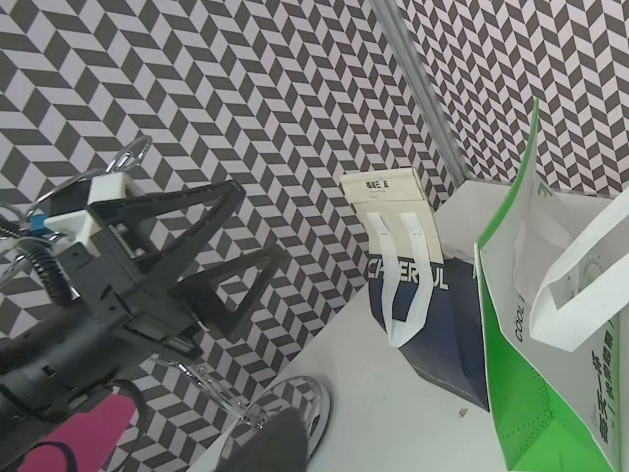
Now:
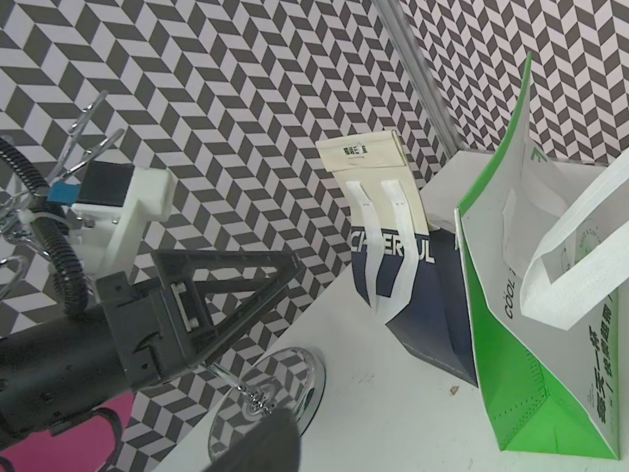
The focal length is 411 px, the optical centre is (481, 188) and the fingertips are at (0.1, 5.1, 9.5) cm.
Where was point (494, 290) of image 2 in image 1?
[506, 316]
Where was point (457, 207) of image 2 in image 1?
[476, 241]
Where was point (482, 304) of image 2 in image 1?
[496, 329]
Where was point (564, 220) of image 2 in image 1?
[570, 253]
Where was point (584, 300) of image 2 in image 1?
[587, 325]
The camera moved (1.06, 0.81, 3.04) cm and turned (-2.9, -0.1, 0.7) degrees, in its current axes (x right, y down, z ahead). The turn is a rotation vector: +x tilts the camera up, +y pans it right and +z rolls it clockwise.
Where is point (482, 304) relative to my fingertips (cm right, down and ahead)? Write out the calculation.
Same point in image 1: (496, 329)
Lens distortion: small
With the camera's turn undone = (496, 329) rotated by (2.9, 0.1, -0.7) degrees = (498, 306)
Shift in x = 498 - 482 = 16 px
Pixels from centre = 498 - 481 = 17 px
Depth = (focal length × move right - pixels from centre × move ahead) / shift = (411 × 1.06 - 17 × 3.04) / 16 = (435.66 - 51.68) / 16 = 383.98 / 16 = 24.0 cm
Right of the camera ≈ 0.0 cm
Down from the camera ≈ 6.4 cm
From the fingertips = (right, down, depth) - fingertips = (0.0, 6.4, 24.0) - (0.1, 5.1, 9.5) = (-0.1, 1.3, 14.5) cm
Between the fingers? no
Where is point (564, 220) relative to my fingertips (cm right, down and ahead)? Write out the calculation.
Same point in image 1: (570, 253)
Lens distortion: small, but non-square pixels can throw off triangulation
Depth ≈ 25.0 cm
Right of the camera ≈ 5.0 cm
Down from the camera ≈ 1.8 cm
From the fingertips = (right, down, depth) - fingertips = (5.0, 1.8, 25.0) - (0.1, 5.1, 9.5) = (4.9, -3.3, 15.5) cm
Between the fingers? no
